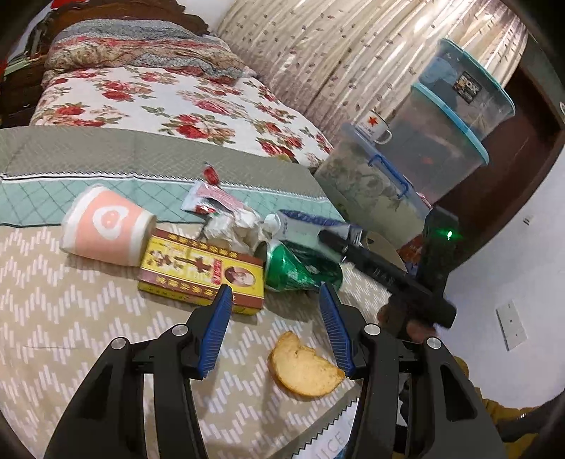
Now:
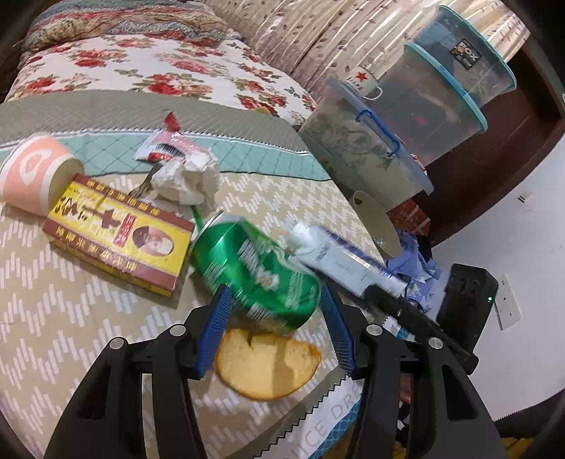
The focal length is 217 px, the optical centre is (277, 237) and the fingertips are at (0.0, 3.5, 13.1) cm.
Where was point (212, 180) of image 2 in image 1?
[256, 234]
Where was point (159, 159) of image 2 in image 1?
[206, 212]
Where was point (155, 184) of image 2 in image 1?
[210, 235]
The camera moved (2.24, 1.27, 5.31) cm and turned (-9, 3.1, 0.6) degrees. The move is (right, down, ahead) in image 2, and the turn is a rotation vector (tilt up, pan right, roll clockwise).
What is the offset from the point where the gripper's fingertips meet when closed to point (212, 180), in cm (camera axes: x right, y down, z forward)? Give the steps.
Same point in image 1: (256, 234)
Lens distortion: too large to triangulate
Depth by eye ≈ 19.2 cm
Right of the camera ≈ -6.0 cm
Down from the camera ≈ -5.3 cm
Offset = (right, down, depth) - fingertips = (-6.0, -5.3, 19.2) - (0.0, 3.5, 13.1) = (-6.0, -8.8, 6.1) cm
Would the fingertips close on that exact spot? no
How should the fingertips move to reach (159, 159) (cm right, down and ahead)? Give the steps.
Same point in image 1: (206, 212)
Lens distortion: too large to triangulate
Depth by eye ≈ 20.6 cm
Right of the camera ≈ -13.2 cm
Down from the camera ≈ -8.7 cm
Offset = (right, down, depth) - fingertips = (-13.2, -8.7, 20.6) - (0.0, 3.5, 13.1) = (-13.2, -12.2, 7.5) cm
Would the fingertips close on that exact spot? no
